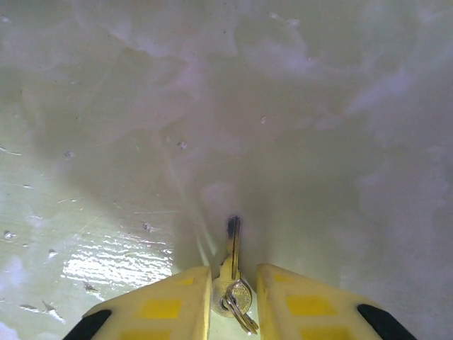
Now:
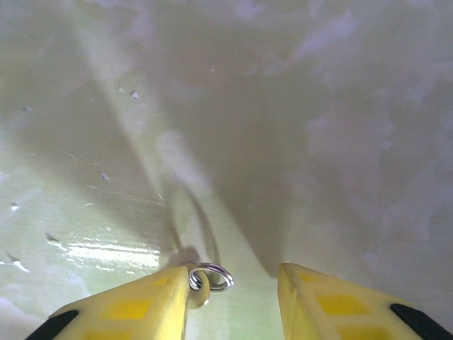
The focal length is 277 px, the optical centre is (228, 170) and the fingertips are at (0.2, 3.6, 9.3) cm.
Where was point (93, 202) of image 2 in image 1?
[134, 251]
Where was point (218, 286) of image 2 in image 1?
out of view
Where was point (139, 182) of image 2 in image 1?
[182, 233]
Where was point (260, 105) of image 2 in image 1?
[311, 159]
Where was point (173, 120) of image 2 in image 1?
[220, 172]
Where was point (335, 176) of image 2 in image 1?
[386, 233]
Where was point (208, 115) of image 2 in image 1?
[257, 168]
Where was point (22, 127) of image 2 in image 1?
[64, 172]
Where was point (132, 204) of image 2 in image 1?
[175, 255]
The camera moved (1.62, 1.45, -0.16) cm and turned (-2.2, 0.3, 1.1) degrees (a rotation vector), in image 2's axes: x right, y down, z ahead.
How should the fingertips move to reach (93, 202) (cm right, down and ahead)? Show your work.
In image 1: (134, 251)
Lens distortion: small
Corrected for the turn = (134, 251) rotated by (2.2, -0.3, -1.1) degrees = (135, 241)
Disparity in x = 135 − 93 = 42 px
Pixels from centre = 135 − 228 = -93 px
Depth = (focal length × move right − pixels from centre × move ahead) ÷ disparity = (277 × 1.62 − (-93) × (-0.16)) ÷ 42 = (448.74 − 14.88) ÷ 42 = 433.86 ÷ 42 = 10.3 cm
Right of the camera = (x − centre x) × depth ÷ focal length = (93 − 228) × 10.3 ÷ 277 = -5.0 cm
Down from the camera = (y − centre y) × depth ÷ focal length = (202 − 170) × 10.3 ÷ 277 = 1.2 cm
Offset = (right, down, depth) − fingertips = (-5.0, 1.2, 10.3) − (0.2, 3.6, 9.3) = (-5.2, -2.4, 1.0) cm
Between the fingers? no
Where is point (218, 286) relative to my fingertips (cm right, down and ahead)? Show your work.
In image 1: out of view, so can't triangulate
Depth ≈ 9.8 cm
Right of the camera = (x − centre x) × depth ÷ focal length = (218 − 228) × 9.8 ÷ 277 = -0.4 cm
Down from the camera = (y − centre y) × depth ÷ focal length = (286 − 170) × 9.8 ÷ 277 = 4.1 cm
Offset = (right, down, depth) − fingertips = (-0.4, 4.1, 9.8) − (0.2, 3.6, 9.3) = (-0.6, 0.5, 0.5) cm
Between the fingers? yes
